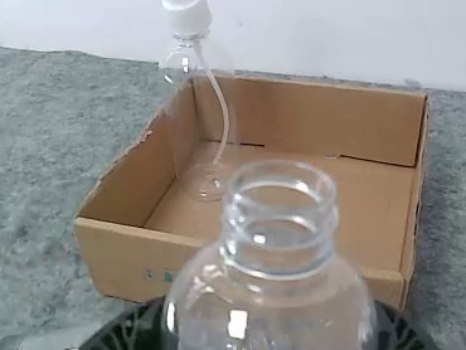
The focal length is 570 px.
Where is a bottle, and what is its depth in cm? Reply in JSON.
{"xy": [271, 330], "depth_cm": 11.3}
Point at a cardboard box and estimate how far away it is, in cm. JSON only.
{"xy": [354, 132], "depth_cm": 37.4}
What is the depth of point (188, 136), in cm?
37.4
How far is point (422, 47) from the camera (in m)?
0.440
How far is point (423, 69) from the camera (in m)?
0.451
